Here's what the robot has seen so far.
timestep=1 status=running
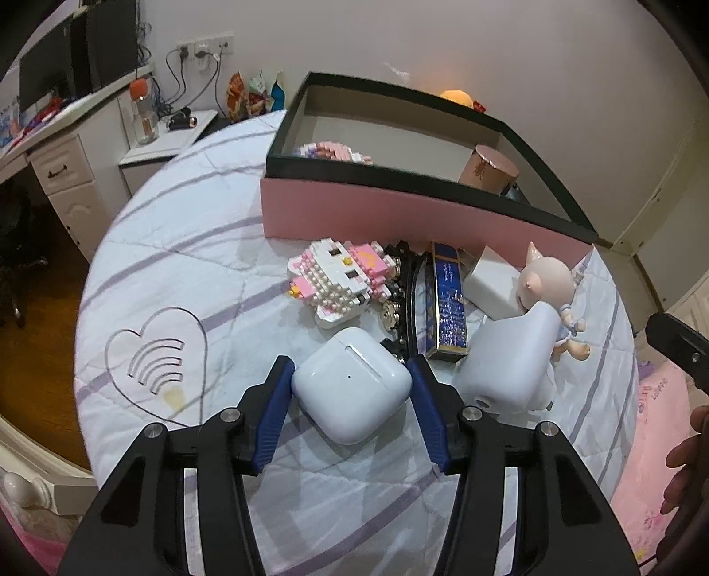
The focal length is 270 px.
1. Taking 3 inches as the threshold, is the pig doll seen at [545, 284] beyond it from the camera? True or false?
True.
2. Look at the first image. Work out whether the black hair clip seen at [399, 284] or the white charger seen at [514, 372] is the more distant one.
The black hair clip.
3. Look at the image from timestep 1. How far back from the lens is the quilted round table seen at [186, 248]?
6.0 inches.
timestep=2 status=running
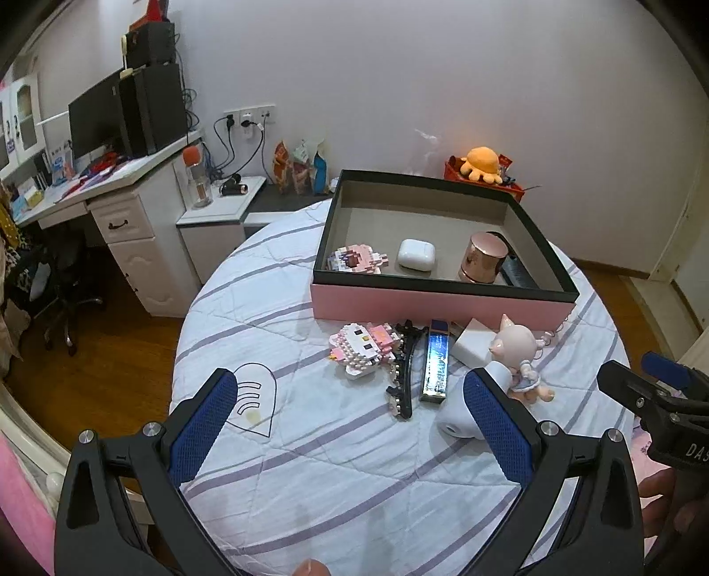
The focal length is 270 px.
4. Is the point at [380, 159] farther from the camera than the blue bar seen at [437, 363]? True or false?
True.
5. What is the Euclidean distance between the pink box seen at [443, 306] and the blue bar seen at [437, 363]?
2.1 inches.
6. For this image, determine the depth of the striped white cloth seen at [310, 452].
6.9 inches.
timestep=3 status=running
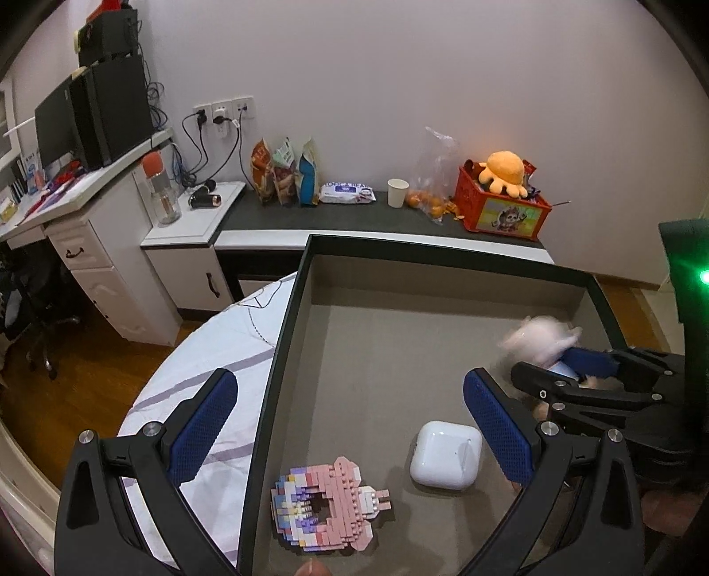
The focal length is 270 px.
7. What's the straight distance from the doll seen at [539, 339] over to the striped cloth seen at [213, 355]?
9.9 inches.
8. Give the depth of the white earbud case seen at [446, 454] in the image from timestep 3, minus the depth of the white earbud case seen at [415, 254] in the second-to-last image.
-6.8 inches.
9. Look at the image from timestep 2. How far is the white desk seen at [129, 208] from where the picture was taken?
27.4 inches.
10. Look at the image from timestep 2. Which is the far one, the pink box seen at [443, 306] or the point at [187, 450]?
The pink box seen at [443, 306].
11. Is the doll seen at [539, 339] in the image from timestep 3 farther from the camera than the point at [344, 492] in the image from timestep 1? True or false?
True.
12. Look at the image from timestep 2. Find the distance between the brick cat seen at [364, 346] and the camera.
8.5 inches.
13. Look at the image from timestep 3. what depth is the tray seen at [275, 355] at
5.4 inches.
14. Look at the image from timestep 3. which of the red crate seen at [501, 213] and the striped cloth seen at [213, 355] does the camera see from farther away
The red crate.
